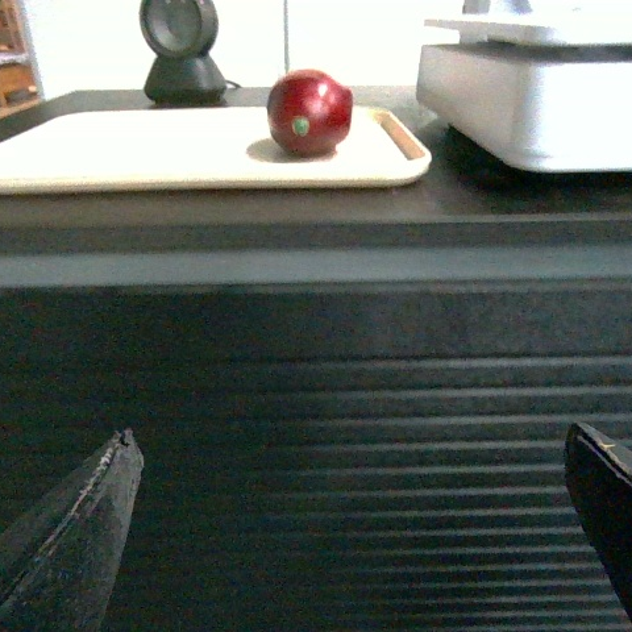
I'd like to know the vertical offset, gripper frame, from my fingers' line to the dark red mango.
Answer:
1.3 cm up
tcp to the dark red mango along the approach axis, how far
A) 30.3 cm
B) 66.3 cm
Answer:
A
